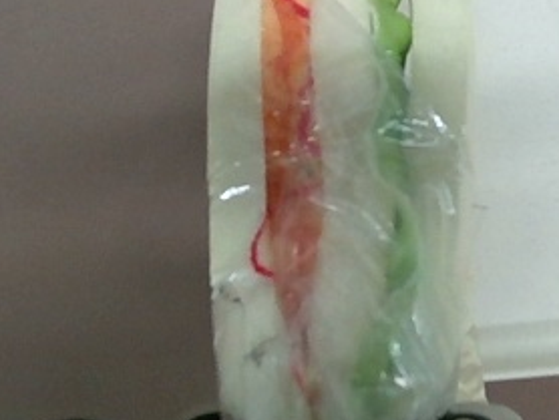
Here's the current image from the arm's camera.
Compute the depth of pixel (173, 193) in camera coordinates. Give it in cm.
34

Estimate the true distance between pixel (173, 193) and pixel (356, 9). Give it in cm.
22

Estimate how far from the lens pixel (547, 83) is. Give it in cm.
27

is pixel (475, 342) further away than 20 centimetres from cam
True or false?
true

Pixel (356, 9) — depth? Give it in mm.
124

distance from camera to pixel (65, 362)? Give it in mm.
381

